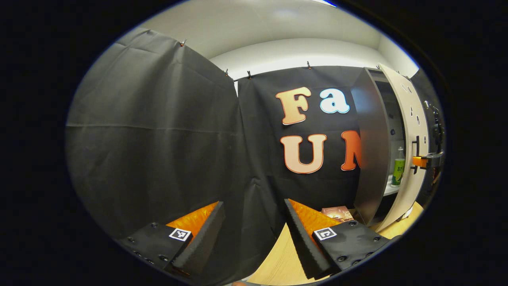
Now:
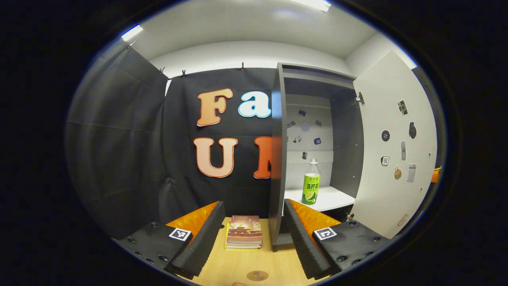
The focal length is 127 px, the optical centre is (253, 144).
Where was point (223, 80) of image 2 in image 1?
[296, 79]
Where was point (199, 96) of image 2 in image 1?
[277, 95]
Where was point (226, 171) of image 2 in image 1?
[315, 166]
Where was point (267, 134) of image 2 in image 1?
[351, 128]
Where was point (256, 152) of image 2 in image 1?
[343, 145]
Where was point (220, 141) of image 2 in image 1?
[310, 138]
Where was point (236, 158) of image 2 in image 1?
[325, 153]
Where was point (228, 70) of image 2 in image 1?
[296, 69]
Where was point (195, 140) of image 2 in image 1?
[282, 139]
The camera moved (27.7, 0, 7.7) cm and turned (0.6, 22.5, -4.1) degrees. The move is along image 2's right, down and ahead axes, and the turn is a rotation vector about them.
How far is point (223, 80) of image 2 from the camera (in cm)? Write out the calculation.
In image 1: (296, 79)
Lens distortion: too large to triangulate
Depth by eye ≈ 90.5 cm
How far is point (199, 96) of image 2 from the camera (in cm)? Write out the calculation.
In image 1: (277, 95)
Lens distortion: too large to triangulate
Depth by eye ≈ 89.0 cm
